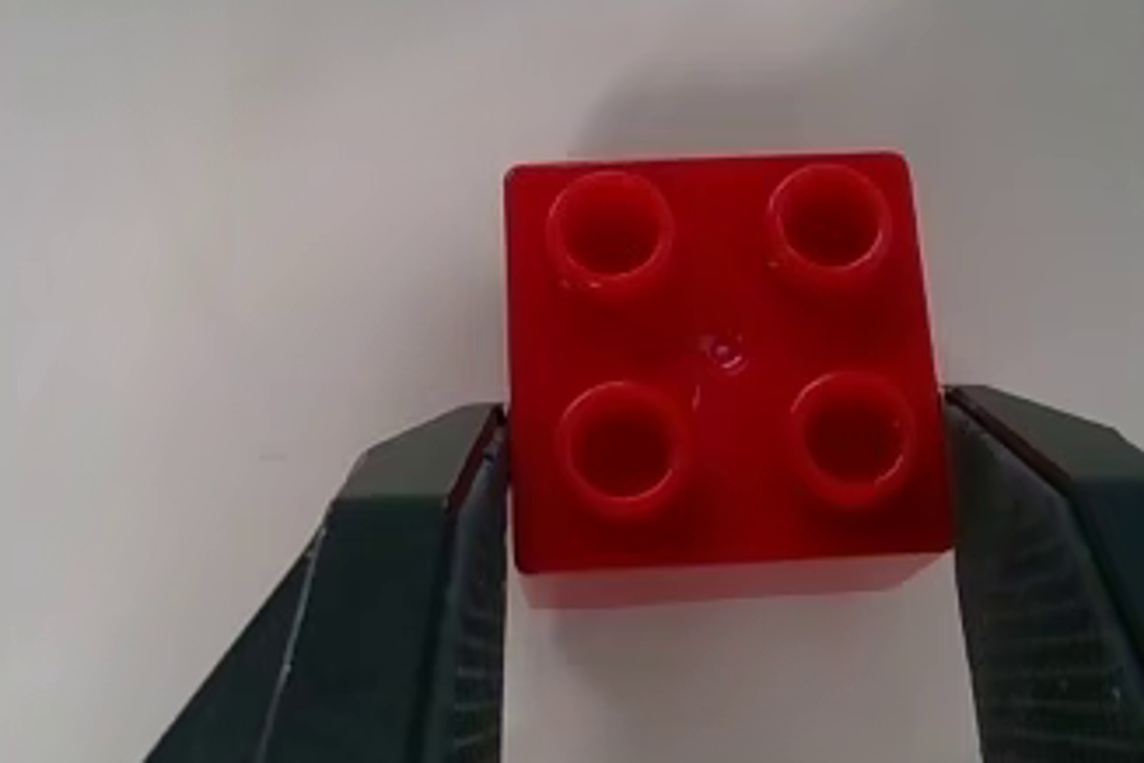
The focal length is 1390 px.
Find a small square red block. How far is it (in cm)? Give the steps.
Position in the image: (715, 365)
Edge pixels: (513, 387), (936, 370)
Span in pixels = sqrt((936 - 513)**2 + (387 - 370)**2) = 423 px
True span ~ 2.9 cm
Depth = focal length * true span / span in pixels = 1390 * 2.9 / 423 = 9.5 cm
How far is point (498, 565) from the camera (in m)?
0.088
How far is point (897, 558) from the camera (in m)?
0.096
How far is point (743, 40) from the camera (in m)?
0.135
